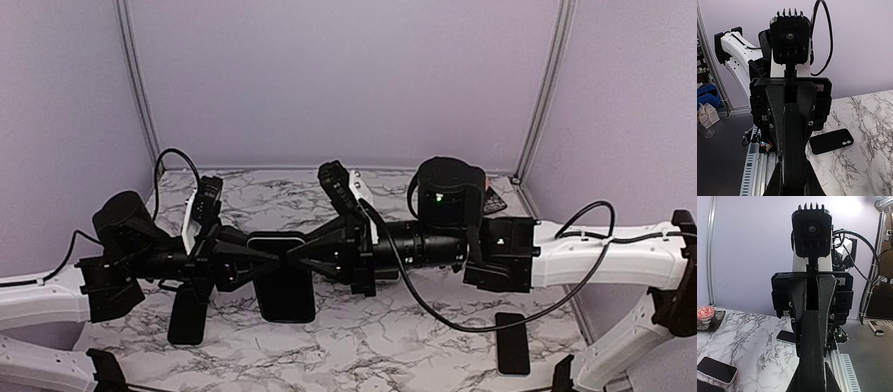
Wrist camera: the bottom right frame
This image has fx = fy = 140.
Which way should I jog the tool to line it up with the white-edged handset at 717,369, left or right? left
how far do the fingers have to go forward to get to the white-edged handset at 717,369 0.139 m
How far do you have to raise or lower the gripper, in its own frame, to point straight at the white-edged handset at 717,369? down by 0.266 m
